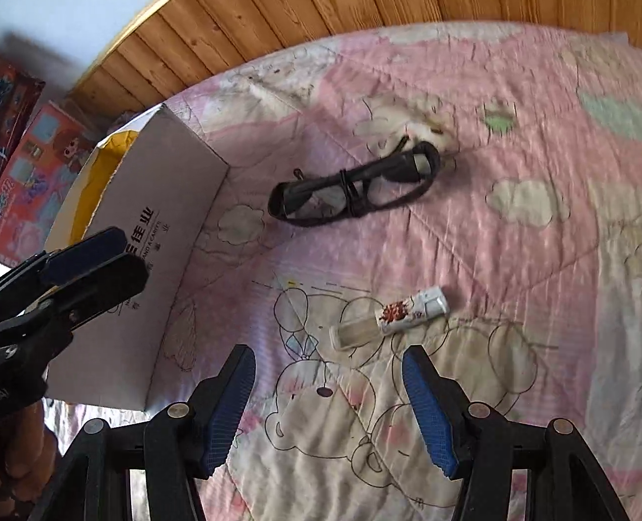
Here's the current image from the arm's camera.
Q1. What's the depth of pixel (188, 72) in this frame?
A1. 20.2 inches

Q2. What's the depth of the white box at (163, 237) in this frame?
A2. 11.0 inches

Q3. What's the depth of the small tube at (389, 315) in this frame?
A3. 7.4 inches

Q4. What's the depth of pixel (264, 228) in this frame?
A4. 10.7 inches

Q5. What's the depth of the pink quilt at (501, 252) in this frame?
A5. 6.9 inches

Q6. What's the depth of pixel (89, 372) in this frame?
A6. 8.0 inches

